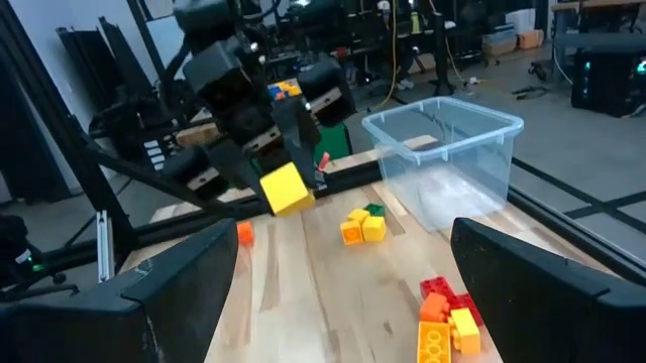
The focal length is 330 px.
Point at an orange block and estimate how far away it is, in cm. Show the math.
Position in the image: (434, 312)
Edge pixels: (433, 320), (435, 293)
Size in the image = √((435 − 433)² + (320 − 293)²) = 27 px
True size ≈ 3.2 cm
Depth = focal length × true size ÷ size in the image = 330 × 3.2 ÷ 27 = 39.1 cm
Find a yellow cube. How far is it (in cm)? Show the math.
Position in the image: (290, 197)
Edge pixels: (275, 169), (296, 210)
Size in the image = √((296 − 275)² + (210 − 169)²) = 46 px
True size ≈ 3.6 cm
Depth = focal length × true size ÷ size in the image = 330 × 3.6 ÷ 46 = 25.8 cm
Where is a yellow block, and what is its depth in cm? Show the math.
Position in the image: (465, 332)
Edge pixels: (452, 334), (477, 328)
Size in the image = √((477 − 452)² + (334 − 328)²) = 26 px
True size ≈ 2.5 cm
Depth = focal length × true size ÷ size in the image = 330 × 2.5 ÷ 26 = 31.7 cm
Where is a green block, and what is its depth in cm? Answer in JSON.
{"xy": [375, 210], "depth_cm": 59.2}
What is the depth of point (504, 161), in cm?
49.5
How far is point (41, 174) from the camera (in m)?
3.651
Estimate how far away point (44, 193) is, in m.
3.745
